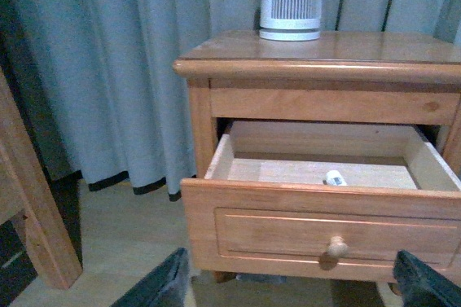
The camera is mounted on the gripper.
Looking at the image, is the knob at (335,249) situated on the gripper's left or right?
right

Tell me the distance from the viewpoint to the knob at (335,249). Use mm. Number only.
401

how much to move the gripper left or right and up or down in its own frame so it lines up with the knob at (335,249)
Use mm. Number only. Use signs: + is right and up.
85, -191

